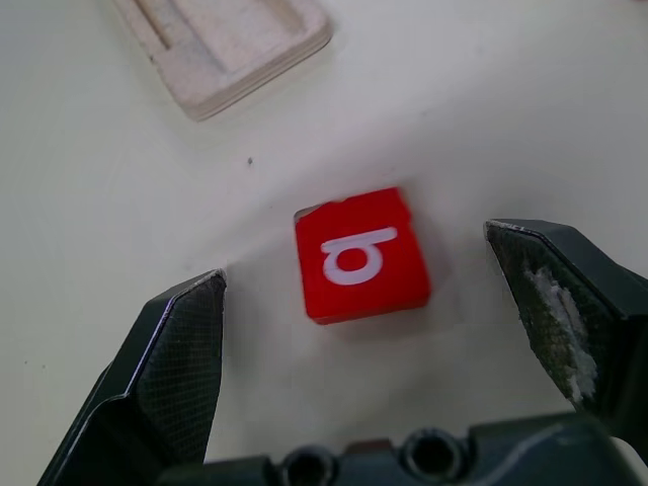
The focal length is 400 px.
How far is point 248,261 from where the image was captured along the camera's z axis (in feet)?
0.361

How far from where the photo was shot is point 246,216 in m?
0.115

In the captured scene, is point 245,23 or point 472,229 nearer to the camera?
point 472,229

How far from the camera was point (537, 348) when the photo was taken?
8.2 cm

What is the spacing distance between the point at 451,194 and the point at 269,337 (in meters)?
0.061

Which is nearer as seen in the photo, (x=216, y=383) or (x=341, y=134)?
(x=216, y=383)

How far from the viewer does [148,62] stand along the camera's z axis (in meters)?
0.138

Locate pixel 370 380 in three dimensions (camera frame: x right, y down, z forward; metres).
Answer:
(0.012, 0.033, 0.094)

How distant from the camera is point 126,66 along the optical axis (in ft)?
0.453

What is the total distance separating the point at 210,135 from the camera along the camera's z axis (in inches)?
4.94

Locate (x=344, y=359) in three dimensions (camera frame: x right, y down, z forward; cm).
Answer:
(0.6, 2.8, 9.7)

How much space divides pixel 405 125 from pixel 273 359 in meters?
0.076

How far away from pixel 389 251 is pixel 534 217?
0.040 metres

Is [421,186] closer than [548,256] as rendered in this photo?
No

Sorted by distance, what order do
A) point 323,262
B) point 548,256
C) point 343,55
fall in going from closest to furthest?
1. point 548,256
2. point 323,262
3. point 343,55

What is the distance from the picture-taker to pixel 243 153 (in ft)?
0.401

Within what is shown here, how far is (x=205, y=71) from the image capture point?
0.127 metres

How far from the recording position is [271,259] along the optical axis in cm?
10.9

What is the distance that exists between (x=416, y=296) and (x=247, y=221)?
2.05 inches

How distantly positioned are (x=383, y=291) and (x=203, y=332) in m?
0.041

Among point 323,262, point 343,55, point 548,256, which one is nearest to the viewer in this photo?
point 548,256

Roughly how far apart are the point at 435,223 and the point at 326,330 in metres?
0.040

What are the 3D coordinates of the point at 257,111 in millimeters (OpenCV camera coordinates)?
(-19, -41, 126)
